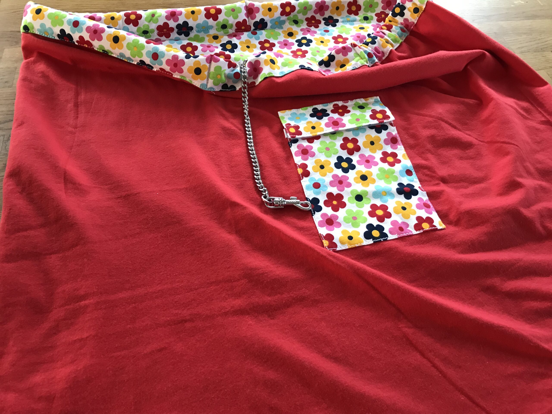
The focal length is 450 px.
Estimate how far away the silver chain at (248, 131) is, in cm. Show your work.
Endpoints: (239, 62), (306, 210)
Physical size ≈ 20.2 cm
Size in the image = sqrt((306 - 239)^2 + (210 - 62)^2) = 162 px
Depth = focal length * physical size / size in the image = 450 * 20.2 / 162 = 56.1 cm
